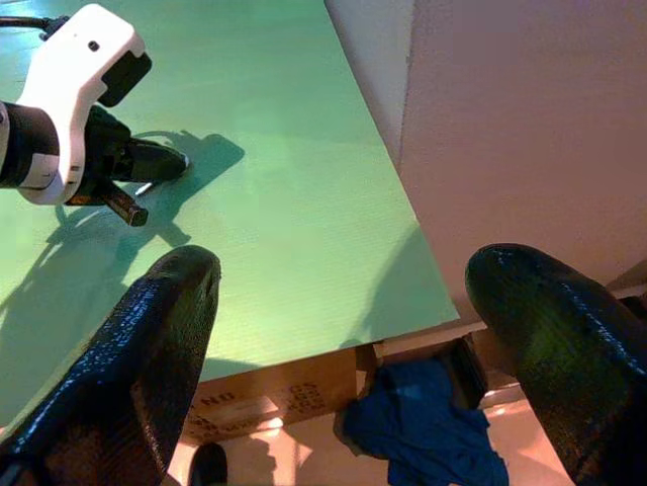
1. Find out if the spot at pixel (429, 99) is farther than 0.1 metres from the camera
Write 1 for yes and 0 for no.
1
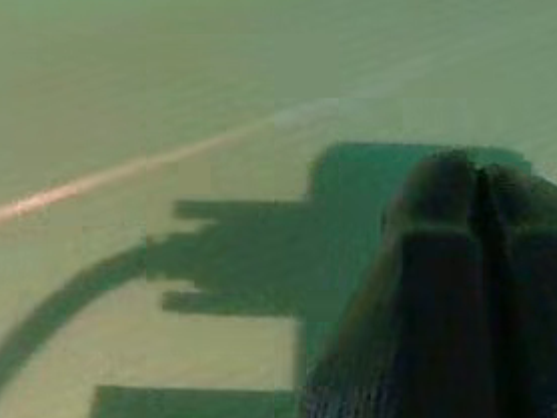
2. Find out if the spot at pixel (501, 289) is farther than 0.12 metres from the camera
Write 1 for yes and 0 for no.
0
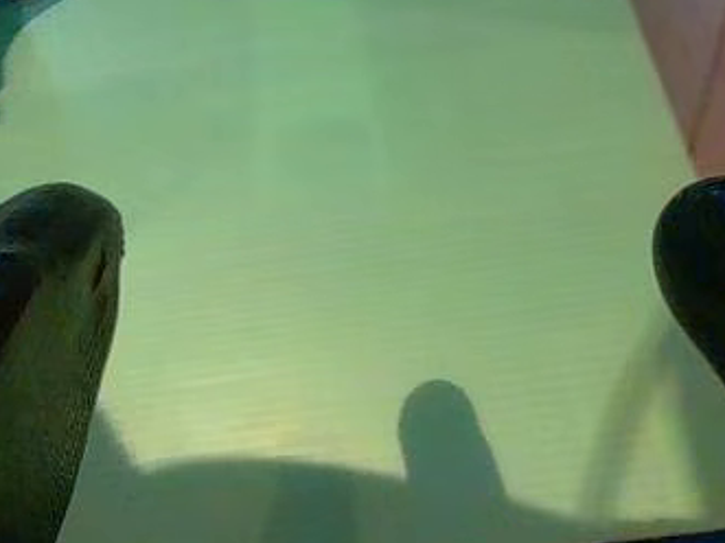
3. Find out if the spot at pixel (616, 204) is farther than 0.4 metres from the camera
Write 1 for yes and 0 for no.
0
